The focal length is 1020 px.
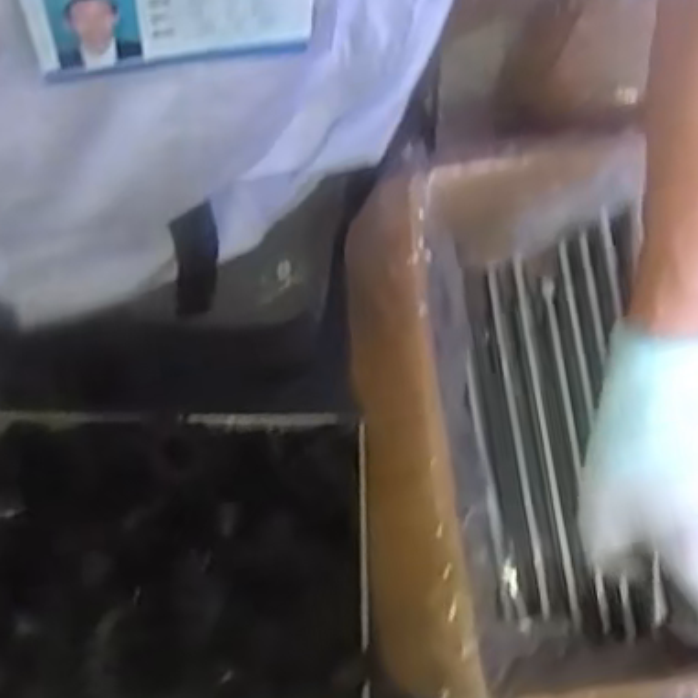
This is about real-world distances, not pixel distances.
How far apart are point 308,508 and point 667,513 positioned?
17.6 cm

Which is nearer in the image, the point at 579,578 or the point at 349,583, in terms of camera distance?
the point at 349,583

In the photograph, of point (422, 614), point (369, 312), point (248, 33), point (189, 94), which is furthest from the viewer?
point (369, 312)

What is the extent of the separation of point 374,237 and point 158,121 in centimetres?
19.8

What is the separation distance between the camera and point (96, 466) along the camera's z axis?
51.5 centimetres

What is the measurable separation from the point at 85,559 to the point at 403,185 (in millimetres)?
250

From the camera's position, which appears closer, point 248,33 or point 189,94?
point 248,33

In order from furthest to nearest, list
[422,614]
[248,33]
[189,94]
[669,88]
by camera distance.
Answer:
[422,614] > [669,88] > [189,94] > [248,33]

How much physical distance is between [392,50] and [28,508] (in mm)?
279

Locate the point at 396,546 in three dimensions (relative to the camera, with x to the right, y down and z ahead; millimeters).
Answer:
(24, 103, 523)

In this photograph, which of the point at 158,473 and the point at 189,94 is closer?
the point at 189,94

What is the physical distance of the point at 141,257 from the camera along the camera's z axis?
54.9cm

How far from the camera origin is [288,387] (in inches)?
45.39

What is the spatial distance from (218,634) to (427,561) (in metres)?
0.109

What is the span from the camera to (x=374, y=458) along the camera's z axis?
0.543 metres

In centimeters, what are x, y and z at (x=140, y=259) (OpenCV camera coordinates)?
(-11.3, -4.7, 55.1)

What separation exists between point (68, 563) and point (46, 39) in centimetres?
26.0

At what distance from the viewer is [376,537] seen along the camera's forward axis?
1.758 ft

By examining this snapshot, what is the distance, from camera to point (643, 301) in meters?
0.470

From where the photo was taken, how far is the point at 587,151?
552 millimetres

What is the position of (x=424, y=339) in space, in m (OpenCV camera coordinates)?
(0.037, -0.003, 0.521)

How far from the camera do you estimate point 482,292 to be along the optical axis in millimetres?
652

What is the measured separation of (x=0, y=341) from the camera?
936 millimetres
